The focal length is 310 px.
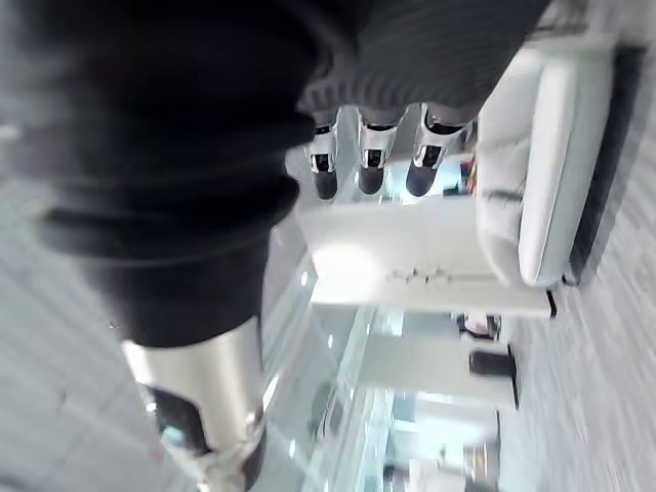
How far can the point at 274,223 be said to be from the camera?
0.06 metres

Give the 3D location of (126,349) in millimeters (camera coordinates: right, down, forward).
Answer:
(-41, 20, 67)

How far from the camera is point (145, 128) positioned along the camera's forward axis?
0.04 m

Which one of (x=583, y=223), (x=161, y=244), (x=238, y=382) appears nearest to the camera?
(x=161, y=244)

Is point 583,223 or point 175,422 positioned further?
point 583,223

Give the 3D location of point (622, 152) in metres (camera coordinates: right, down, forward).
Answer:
(0.176, -0.062, 0.177)

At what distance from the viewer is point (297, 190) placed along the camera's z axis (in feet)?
0.21

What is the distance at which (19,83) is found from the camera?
4.2 cm

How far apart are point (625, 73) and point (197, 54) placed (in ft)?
0.80

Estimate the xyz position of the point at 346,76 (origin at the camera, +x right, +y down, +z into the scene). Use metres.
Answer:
(0.006, -0.039, 0.067)

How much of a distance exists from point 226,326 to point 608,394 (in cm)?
24.7

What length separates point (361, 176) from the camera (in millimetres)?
169

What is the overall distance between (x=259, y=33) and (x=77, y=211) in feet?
0.13

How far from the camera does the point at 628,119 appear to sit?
17.0cm

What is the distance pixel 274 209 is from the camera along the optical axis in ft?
0.20

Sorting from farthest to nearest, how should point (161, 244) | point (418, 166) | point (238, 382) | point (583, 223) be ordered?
1. point (583, 223)
2. point (418, 166)
3. point (238, 382)
4. point (161, 244)

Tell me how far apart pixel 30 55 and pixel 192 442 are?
0.08 meters

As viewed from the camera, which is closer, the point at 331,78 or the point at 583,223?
the point at 331,78

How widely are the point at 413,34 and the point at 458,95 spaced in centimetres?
2.4

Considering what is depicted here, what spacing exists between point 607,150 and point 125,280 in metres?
0.27

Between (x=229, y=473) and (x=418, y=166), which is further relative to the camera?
(x=418, y=166)

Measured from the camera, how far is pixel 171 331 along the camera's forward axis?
0.208ft

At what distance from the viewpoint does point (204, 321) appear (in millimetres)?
64
